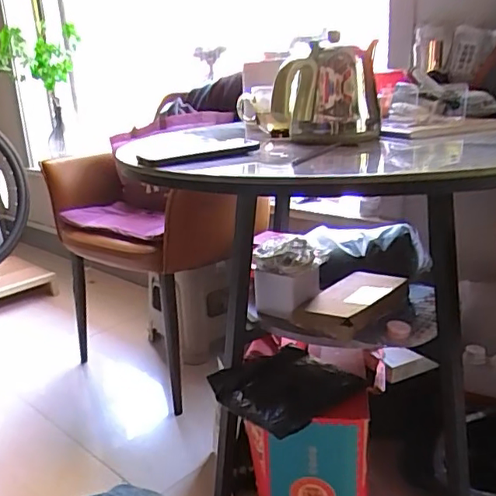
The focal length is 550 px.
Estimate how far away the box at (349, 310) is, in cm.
91.2
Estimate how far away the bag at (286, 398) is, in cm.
93.1
